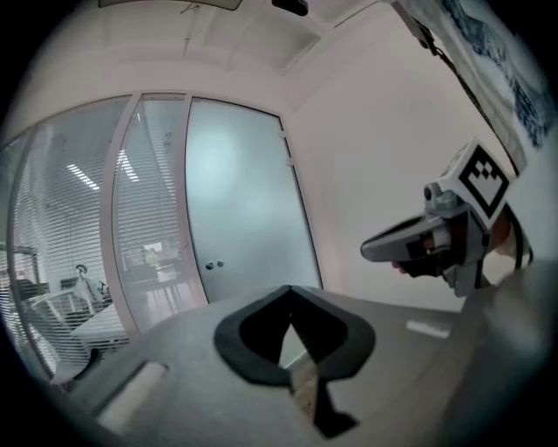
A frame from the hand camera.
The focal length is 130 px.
I want to know how far pixel (233, 148) is from the camera. In cm, please. Just the number. 79.5
If I drew a straight line from pixel (184, 293) to pixel (316, 251), how long would it be, in cm? Just the number. 90.9
Locate a door and estimate the distance from the camera (cm). Write "none" for anything that's not in the picture. (244, 202), 77.7cm
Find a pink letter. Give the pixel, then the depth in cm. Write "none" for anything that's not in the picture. none
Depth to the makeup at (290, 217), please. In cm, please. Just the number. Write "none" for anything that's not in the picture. none
